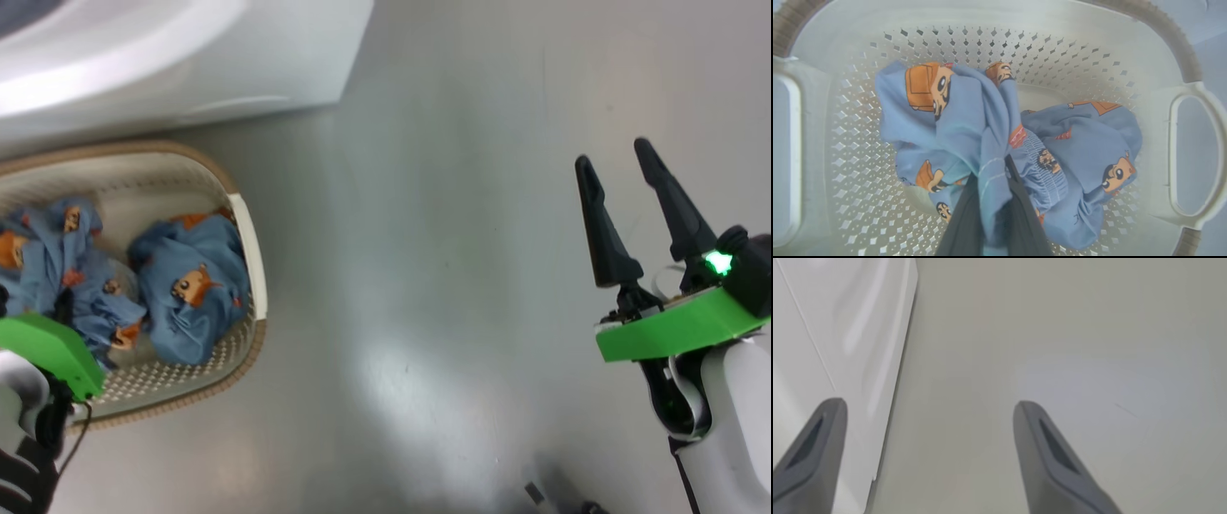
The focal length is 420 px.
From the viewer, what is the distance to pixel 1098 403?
0.525 m

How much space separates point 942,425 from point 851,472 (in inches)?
6.01

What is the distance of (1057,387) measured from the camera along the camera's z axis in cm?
54.1

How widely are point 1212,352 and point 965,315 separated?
0.319 meters

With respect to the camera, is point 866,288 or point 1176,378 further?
point 1176,378

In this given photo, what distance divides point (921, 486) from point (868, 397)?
0.112 metres

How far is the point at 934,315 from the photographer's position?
639 millimetres

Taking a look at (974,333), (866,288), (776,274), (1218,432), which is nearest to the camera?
(776,274)

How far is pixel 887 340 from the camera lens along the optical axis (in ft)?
1.626

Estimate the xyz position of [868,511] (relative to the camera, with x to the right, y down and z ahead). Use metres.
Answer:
(-0.135, 0.130, 0.438)

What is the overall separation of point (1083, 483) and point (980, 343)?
51.7 centimetres

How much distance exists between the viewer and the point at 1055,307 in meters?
0.639

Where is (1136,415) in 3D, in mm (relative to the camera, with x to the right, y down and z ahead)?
(148, 30, 513)

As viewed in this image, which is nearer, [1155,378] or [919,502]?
[919,502]

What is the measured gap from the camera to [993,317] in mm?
632

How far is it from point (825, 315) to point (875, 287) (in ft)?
0.455

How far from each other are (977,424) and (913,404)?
85 millimetres

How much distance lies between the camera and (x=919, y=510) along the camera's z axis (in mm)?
439

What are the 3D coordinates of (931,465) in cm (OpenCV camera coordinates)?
(-7.5, 8.7, 47.2)

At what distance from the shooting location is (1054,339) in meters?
0.597

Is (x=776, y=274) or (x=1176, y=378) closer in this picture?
(x=776, y=274)

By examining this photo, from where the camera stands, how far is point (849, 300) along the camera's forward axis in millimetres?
362

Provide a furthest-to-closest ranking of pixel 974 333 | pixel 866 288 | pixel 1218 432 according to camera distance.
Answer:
1. pixel 974 333
2. pixel 1218 432
3. pixel 866 288
